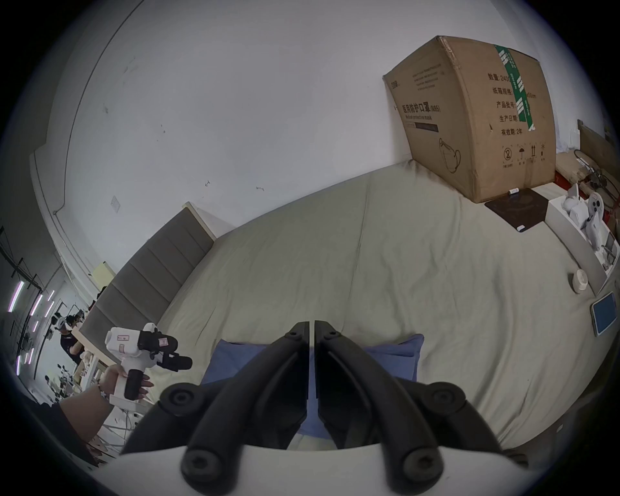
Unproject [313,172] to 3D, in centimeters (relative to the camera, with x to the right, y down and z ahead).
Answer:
(2.1, -43.6, 99.8)

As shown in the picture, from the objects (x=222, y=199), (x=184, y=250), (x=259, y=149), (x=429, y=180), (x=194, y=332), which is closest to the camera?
(x=194, y=332)

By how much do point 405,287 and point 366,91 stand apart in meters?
0.948

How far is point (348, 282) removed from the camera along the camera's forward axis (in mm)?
417

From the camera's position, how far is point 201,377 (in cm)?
35.5

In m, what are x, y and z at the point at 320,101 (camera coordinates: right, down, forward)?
(0.057, -0.755, 0.746)

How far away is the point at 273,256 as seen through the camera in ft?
2.206

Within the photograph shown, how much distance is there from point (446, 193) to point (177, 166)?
1558mm

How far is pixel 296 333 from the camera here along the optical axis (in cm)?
9.4

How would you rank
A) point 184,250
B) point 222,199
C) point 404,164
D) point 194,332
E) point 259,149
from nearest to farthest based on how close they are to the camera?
point 194,332 → point 404,164 → point 259,149 → point 184,250 → point 222,199

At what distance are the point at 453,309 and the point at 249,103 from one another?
1.194 meters

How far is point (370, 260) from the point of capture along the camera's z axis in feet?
1.440

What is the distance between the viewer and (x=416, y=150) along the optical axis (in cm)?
74.9

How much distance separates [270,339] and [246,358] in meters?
0.073

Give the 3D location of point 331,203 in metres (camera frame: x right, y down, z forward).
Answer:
(0.096, -0.200, 0.807)

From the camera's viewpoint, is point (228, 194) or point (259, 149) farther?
point (228, 194)

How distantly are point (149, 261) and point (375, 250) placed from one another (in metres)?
1.148

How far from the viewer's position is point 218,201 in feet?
3.826

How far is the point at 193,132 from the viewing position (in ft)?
2.829

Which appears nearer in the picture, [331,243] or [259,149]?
[331,243]

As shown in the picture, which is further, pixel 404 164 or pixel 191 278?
pixel 191 278

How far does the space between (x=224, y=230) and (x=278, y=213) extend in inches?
21.92

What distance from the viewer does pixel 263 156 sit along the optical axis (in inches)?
37.79
